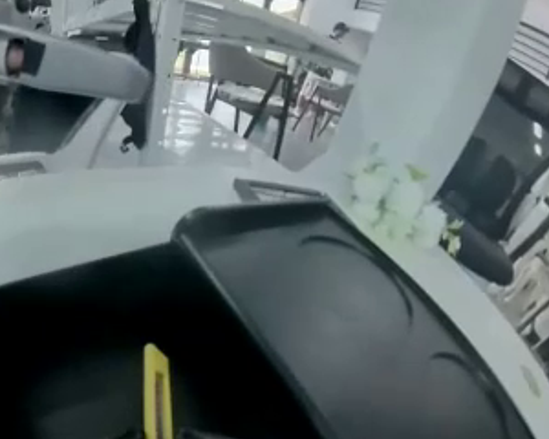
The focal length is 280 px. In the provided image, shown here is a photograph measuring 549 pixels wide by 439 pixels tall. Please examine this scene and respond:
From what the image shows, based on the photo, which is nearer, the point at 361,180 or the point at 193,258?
the point at 193,258

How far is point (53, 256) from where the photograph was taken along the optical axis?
175mm

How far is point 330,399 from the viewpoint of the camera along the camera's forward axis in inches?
3.83

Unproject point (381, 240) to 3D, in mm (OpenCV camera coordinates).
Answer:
(164, 27, 440)

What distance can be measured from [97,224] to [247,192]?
201mm

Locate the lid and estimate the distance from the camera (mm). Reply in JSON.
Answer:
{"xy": [383, 357], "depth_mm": 129}

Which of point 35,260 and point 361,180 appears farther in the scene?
point 361,180

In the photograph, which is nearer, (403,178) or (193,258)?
(193,258)

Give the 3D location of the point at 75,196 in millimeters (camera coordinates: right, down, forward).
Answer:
(-210, -36, 250)

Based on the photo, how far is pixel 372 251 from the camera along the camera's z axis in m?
0.21

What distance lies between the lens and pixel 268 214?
17.8 centimetres

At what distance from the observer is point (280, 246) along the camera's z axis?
166 mm

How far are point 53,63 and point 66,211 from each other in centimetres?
16.6

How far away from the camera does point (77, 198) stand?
0.816 ft

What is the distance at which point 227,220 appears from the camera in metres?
0.16

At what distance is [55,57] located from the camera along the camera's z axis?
114 millimetres

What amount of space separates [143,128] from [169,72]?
0.11 m

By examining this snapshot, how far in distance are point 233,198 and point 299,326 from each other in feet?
0.86
